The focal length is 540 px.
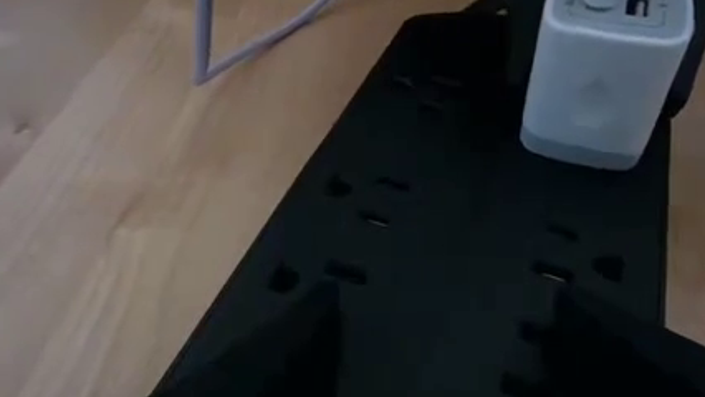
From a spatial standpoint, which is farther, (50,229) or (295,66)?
(295,66)

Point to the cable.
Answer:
[255,48]

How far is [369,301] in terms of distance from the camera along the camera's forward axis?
0.102m

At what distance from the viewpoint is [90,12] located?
0.202 metres

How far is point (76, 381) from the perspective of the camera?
0.380 ft

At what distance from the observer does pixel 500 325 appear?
3.88 inches

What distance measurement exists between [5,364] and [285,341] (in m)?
0.077

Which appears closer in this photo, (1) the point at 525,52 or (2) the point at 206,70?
(1) the point at 525,52

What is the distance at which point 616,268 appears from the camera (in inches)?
4.22

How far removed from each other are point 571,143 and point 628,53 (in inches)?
0.96

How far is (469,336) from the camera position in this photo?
3.83 inches

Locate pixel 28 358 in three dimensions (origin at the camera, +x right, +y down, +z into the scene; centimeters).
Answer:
(-7.0, 3.5, 11.9)

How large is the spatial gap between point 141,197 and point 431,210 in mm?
79

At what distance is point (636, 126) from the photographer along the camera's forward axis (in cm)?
11.3

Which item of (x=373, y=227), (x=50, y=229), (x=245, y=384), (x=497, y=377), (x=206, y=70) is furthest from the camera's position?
(x=206, y=70)

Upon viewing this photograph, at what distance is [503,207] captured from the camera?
116 millimetres

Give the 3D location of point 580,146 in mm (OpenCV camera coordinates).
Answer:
(53, -12, 121)

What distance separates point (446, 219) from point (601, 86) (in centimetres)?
4.3
